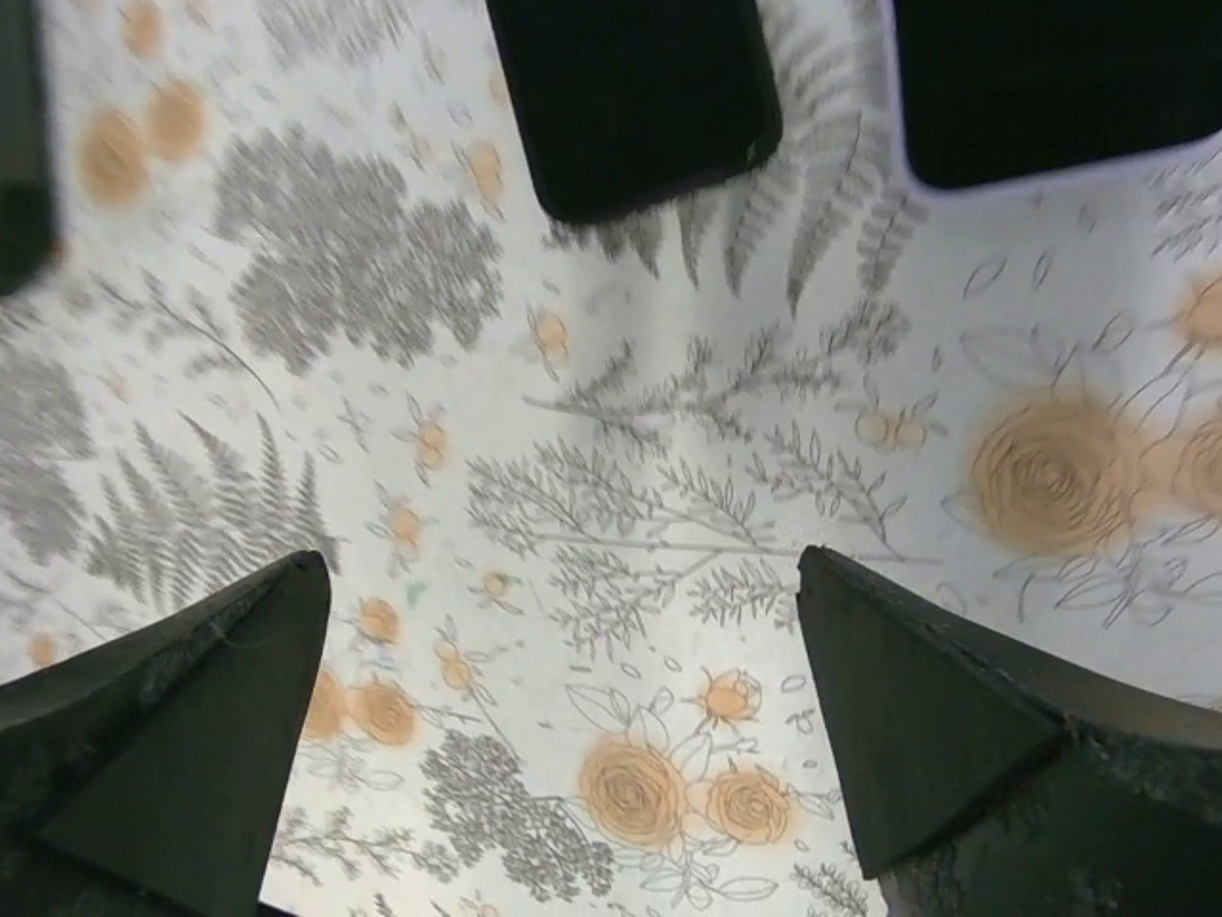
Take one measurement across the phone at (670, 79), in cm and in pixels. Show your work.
Physical size ≈ 7.6 cm
Edge pixels: (516, 117), (769, 56)
Apparent size = √((769 - 516)² + (117 - 56)²) = 260 px
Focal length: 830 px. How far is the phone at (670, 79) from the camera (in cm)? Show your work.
Depth = focal length · physical size / apparent size = 830 · 7.6 / 260 = 24.3 cm
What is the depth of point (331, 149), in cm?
29.5
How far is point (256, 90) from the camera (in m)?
0.304
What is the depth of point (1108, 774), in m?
0.064
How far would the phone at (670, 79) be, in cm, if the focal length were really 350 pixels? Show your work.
Depth = focal length · physical size / apparent size = 350 · 7.6 / 260 = 10.2 cm
